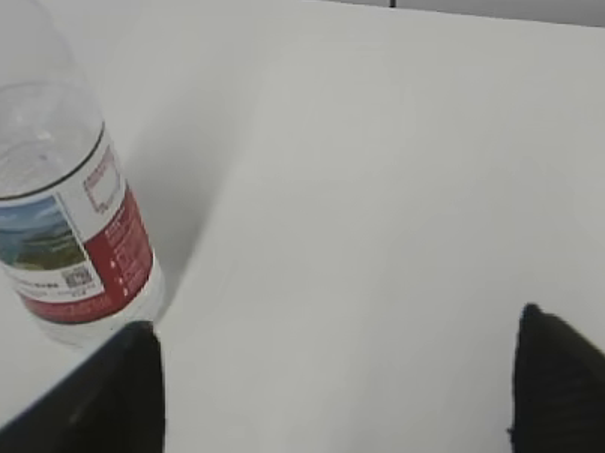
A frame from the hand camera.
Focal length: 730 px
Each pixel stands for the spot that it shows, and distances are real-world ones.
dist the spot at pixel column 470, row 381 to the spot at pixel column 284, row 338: 3.6 in
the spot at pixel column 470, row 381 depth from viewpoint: 13.5 in
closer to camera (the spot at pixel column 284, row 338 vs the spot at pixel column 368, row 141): the spot at pixel column 284, row 338
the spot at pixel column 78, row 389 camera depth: 3.7 in
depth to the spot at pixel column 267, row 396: 13.5 in
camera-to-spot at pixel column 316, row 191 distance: 16.7 in
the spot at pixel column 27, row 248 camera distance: 11.4 in
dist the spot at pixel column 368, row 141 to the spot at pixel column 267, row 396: 6.9 in
